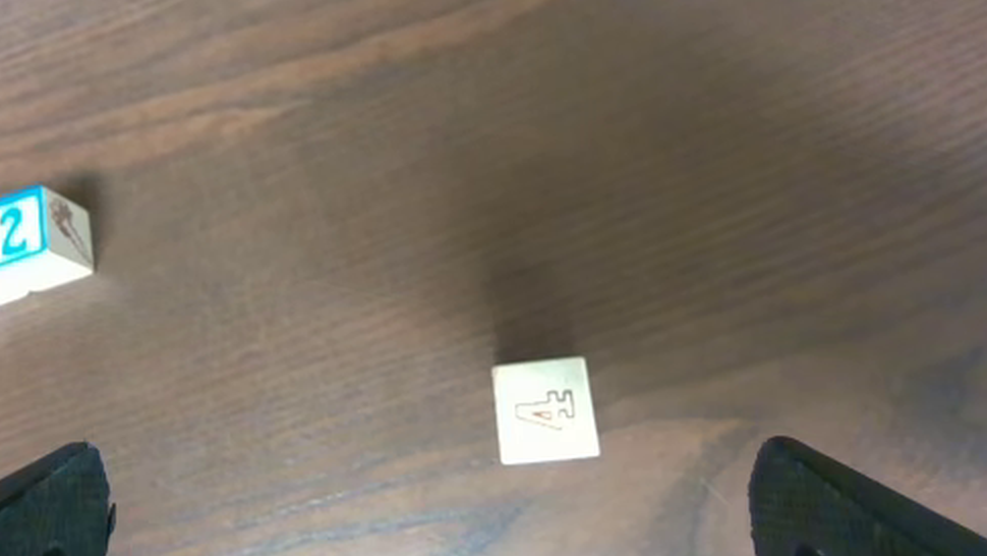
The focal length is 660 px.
**What distance separates the pale block at [546, 410] from the camera in mm?**
Roughly 204 mm.

**How far do the fingertips need to slide left or right to match up with the pale block at [546, 410] in mm?**
Looks like 39 mm to the right.

